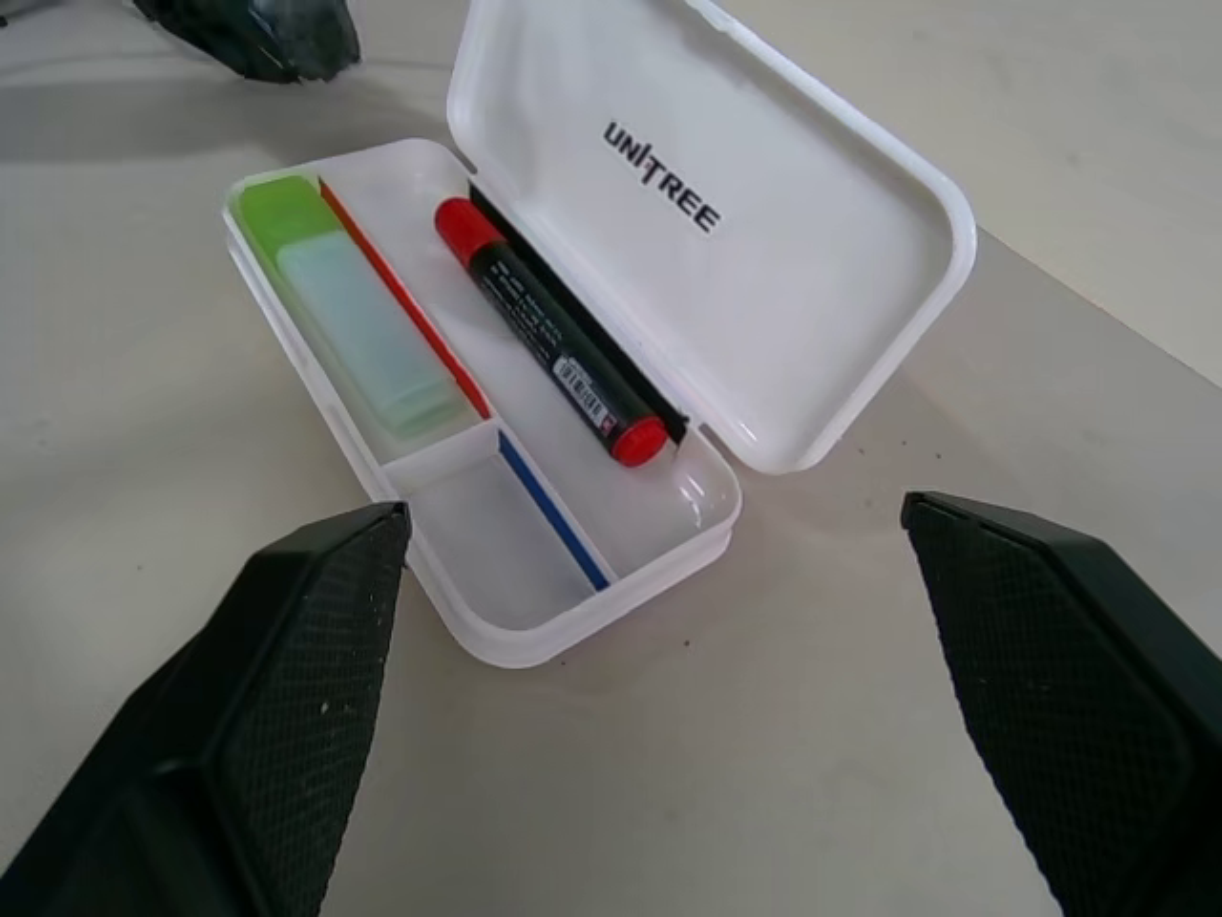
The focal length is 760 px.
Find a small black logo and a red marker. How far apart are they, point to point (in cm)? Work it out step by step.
Small black logo: at (655, 172), depth ≈ 23.7 cm
Red marker: at (631, 430), depth ≈ 22.1 cm
Gap in the image plane ≈ 8.2 cm
Depth gap = 23.7 - 22.1 = 1.6 cm
Total distance = √(gap in the image plane² + depth gap²) = √(8.2² + 1.6²) = 8.4 cm
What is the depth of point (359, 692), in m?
0.081
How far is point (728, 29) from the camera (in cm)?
19.9
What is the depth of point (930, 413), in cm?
26.3
